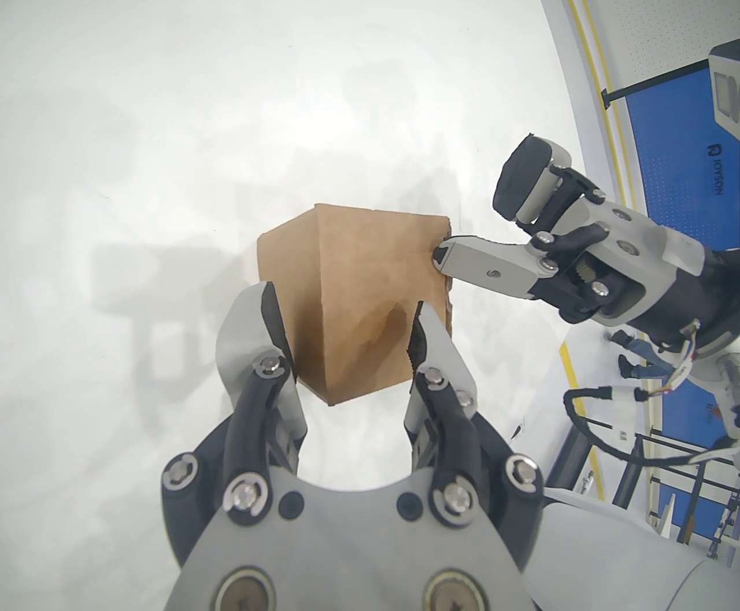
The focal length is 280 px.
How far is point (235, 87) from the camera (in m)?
0.152
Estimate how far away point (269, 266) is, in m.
0.151
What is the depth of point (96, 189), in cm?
12.3
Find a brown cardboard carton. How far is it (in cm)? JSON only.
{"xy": [350, 274], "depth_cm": 11.4}
